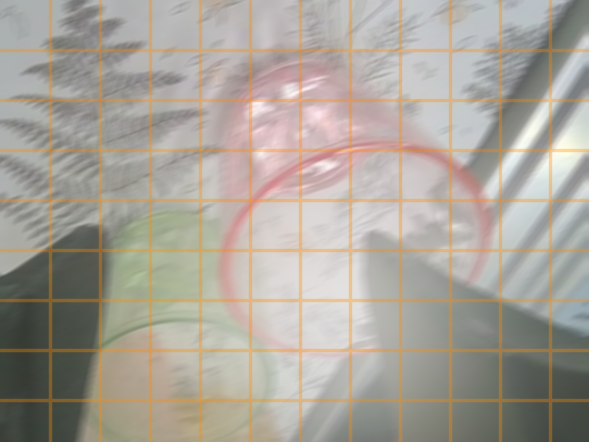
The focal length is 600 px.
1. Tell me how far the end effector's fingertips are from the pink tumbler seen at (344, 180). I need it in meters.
0.130
